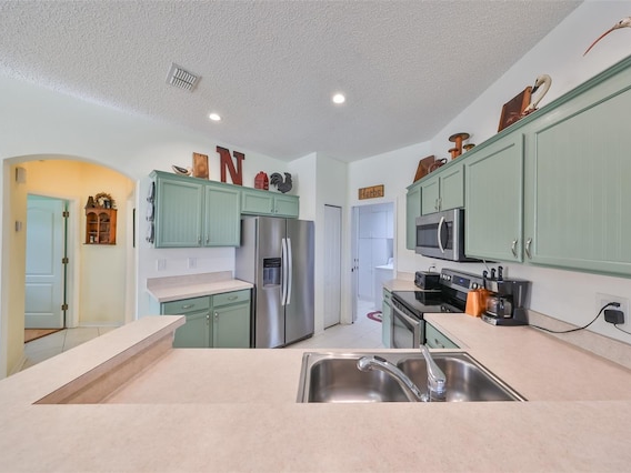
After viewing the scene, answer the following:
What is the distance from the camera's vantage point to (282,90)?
6.92 ft

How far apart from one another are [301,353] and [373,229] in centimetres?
459

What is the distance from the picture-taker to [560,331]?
1276 millimetres

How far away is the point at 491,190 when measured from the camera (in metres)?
1.46

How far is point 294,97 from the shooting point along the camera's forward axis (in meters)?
2.20

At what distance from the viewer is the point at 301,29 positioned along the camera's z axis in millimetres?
1500

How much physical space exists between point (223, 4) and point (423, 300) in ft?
8.32

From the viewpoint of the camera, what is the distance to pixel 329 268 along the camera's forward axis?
3816 millimetres

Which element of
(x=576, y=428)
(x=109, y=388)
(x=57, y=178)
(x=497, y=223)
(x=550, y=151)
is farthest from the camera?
(x=57, y=178)

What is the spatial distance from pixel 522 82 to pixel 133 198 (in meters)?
4.64

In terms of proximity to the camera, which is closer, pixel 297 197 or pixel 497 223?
pixel 497 223

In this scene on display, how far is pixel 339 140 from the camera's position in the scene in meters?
3.15

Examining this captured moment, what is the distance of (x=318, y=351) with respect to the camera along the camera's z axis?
115 cm

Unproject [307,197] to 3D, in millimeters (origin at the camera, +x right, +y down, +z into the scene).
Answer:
(-114, -617, 3744)

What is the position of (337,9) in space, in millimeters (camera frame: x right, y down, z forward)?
(131, -1304, 1359)

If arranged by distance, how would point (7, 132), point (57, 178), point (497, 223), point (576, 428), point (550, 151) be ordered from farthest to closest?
point (57, 178), point (7, 132), point (497, 223), point (550, 151), point (576, 428)

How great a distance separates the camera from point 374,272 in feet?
17.3

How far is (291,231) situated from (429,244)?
1.73 m

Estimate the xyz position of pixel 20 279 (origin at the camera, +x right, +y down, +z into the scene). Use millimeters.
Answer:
(-3149, 462, 2710)

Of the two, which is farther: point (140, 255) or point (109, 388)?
point (140, 255)

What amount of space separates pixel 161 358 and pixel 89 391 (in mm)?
311

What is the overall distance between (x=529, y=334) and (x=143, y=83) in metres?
3.40

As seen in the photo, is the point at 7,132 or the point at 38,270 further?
the point at 38,270
